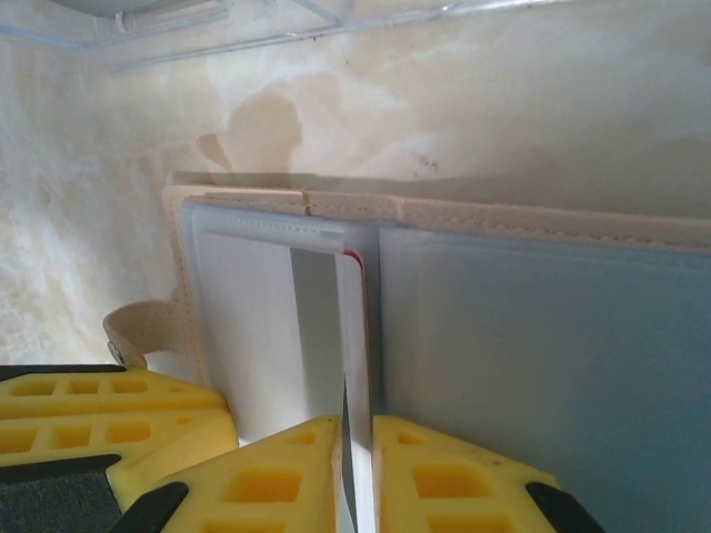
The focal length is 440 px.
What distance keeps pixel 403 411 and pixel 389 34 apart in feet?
0.249

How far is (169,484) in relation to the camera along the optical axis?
64mm

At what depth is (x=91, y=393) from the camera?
0.414 ft

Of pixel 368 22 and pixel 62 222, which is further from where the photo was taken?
pixel 62 222

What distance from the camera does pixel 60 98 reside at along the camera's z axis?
16.6 centimetres

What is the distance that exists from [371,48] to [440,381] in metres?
0.066

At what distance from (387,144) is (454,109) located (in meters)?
0.015

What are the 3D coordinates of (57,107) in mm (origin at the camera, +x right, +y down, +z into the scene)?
(-117, -65, 170)

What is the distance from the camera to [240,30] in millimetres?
101

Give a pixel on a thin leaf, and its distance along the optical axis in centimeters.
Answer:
(353, 355), 9.6 centimeters

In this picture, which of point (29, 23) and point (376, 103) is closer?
point (376, 103)

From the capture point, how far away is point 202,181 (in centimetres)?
12.6

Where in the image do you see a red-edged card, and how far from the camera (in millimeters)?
(358,259), 90 millimeters

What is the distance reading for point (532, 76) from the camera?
0.068 m

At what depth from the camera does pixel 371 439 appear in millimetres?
99

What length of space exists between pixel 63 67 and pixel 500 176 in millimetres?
167

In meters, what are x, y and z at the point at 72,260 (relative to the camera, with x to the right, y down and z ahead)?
(-0.132, -0.005, 0.202)

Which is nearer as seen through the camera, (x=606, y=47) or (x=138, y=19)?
(x=606, y=47)

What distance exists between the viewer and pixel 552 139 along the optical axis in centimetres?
6.8
